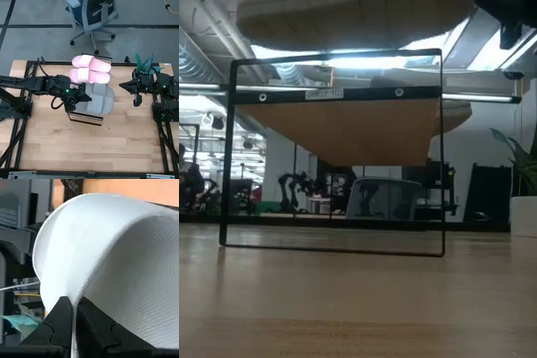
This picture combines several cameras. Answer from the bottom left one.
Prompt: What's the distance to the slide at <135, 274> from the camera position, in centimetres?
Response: 16.3cm

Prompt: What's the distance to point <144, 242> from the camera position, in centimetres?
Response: 15.5cm

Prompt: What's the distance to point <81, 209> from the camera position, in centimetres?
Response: 14.6cm

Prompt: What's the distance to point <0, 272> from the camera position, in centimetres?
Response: 90.8cm

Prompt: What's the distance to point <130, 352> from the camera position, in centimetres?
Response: 4.8cm

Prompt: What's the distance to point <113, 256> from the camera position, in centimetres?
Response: 15.6cm

